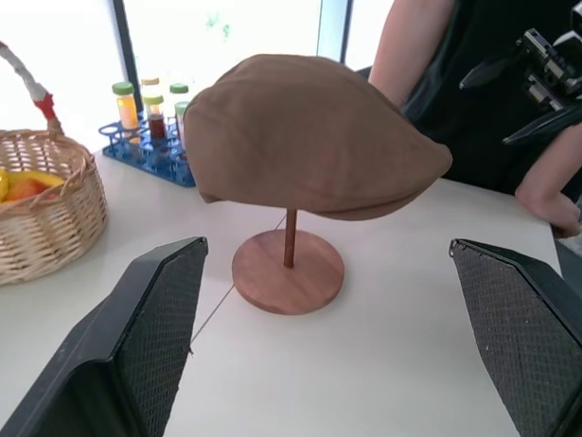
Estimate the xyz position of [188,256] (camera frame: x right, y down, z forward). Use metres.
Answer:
(-0.024, 0.009, 0.088)

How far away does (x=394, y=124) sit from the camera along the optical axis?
0.310m

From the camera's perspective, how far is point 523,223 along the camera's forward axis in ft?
1.866

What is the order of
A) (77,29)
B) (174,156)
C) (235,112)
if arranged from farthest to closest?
(77,29)
(174,156)
(235,112)

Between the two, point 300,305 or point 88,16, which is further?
point 88,16

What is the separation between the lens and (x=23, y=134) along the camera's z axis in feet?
1.616

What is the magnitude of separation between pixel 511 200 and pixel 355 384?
1.524 feet

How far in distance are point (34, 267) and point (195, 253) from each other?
40.4 cm

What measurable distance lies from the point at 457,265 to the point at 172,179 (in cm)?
53.4

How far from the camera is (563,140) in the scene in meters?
0.552

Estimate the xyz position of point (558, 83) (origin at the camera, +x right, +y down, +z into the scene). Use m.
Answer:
(0.252, -0.127, 0.346)

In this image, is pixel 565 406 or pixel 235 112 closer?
pixel 565 406

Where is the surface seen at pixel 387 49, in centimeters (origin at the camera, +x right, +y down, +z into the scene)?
(15.6, -27.3, 60.1)

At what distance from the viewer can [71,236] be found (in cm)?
42.9

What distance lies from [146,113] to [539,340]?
29.82 inches

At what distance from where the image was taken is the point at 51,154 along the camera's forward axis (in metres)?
0.512

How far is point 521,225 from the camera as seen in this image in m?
0.563

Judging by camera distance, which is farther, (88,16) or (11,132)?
(88,16)

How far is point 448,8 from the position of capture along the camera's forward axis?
552 mm

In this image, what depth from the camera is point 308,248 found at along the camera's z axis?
46.5cm

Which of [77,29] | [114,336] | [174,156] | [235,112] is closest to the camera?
[114,336]

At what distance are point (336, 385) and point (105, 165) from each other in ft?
1.675

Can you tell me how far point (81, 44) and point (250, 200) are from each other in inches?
29.85
